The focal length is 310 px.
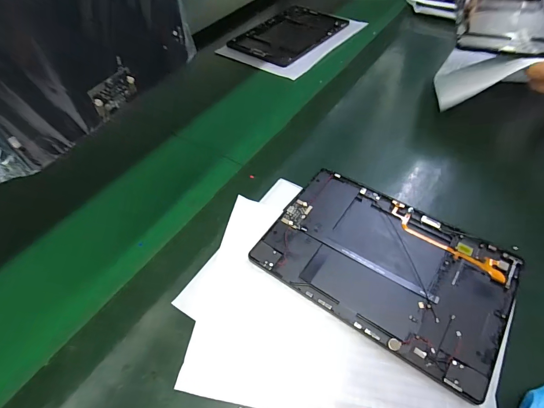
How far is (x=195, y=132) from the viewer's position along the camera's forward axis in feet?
1.57

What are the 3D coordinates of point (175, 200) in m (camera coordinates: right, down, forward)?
(-0.121, -0.004, 0.401)

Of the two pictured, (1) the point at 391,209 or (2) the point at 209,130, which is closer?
(1) the point at 391,209

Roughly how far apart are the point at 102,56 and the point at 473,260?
368mm

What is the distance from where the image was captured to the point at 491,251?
12.40 inches

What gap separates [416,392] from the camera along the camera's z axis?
24.5cm

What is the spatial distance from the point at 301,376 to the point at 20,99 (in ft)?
0.90

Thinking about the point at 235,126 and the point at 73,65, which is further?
the point at 235,126

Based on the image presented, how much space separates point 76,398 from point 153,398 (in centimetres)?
6.4

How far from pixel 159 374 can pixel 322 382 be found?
141 millimetres

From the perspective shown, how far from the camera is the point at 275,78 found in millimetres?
574

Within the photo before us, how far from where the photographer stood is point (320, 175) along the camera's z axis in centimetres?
39.3

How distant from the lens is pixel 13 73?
0.18 m

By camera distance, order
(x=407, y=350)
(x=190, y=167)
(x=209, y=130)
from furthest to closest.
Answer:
(x=209, y=130) → (x=190, y=167) → (x=407, y=350)

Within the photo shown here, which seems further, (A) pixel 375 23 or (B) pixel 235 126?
(A) pixel 375 23

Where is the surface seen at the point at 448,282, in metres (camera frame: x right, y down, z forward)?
(0.173, 0.077, 0.299)

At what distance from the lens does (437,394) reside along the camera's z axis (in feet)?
0.80

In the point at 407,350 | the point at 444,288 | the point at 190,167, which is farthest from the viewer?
the point at 190,167

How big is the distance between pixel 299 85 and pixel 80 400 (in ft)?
1.70

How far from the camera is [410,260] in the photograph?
31.5 cm

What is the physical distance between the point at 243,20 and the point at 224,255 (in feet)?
2.17

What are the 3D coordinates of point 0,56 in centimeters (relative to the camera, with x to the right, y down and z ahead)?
(-14.3, -7.7, 17.4)

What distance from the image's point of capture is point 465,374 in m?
0.25
